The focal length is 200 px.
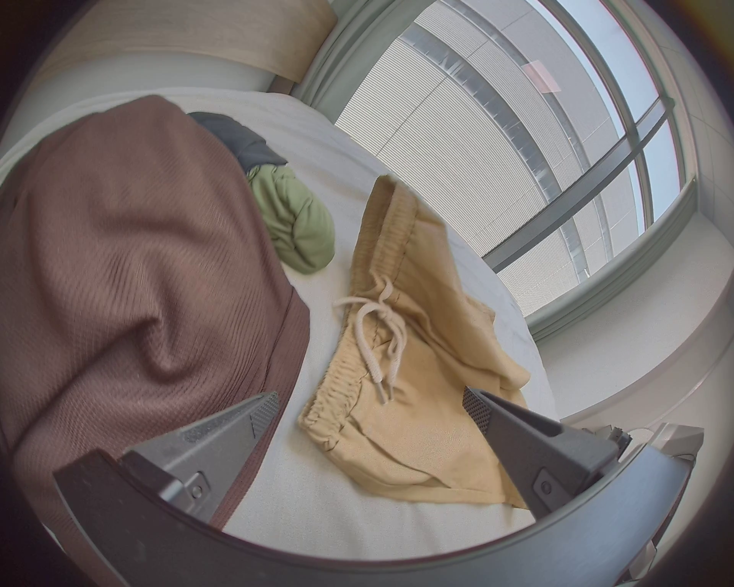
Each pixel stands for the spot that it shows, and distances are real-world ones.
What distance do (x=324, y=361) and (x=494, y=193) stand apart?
1386 millimetres

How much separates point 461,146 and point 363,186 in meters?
0.892

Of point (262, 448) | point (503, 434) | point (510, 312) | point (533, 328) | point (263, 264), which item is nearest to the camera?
point (503, 434)

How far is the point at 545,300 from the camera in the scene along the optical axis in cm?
138.4

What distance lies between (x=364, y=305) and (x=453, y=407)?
0.160 m

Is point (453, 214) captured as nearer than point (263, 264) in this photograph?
No

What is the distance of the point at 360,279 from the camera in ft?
0.677

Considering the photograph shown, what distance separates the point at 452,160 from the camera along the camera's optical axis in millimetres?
936

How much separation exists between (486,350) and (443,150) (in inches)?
45.59

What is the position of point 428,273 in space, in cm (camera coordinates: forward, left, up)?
(18.4, -5.9, 2.0)

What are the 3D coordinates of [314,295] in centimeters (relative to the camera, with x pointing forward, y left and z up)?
(18.9, 5.0, -0.1)

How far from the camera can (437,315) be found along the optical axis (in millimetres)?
197

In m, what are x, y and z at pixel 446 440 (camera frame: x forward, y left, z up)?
(0.175, -0.087, -0.157)

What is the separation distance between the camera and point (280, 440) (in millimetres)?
104

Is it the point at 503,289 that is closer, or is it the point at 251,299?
the point at 251,299

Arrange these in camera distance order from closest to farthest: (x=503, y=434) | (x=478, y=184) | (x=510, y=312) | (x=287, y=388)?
(x=503, y=434) < (x=287, y=388) < (x=510, y=312) < (x=478, y=184)

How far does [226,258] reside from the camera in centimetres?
11.3

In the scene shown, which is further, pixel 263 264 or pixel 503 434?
pixel 263 264

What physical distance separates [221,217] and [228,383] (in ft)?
0.368

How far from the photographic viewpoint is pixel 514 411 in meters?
0.057

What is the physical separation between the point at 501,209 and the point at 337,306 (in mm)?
1397

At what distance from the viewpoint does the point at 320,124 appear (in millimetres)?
605

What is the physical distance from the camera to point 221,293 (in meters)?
0.100
